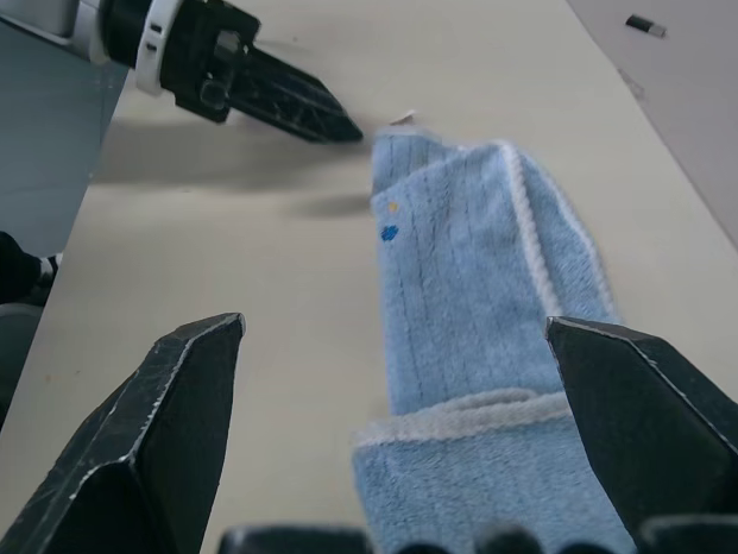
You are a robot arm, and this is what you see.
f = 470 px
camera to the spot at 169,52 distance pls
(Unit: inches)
9.9 in
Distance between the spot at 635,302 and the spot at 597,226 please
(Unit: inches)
2.1 in
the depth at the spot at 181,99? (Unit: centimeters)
27.1 cm
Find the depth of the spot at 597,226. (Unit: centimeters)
27.6 cm
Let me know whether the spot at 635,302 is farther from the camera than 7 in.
yes
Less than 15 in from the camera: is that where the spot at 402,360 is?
yes
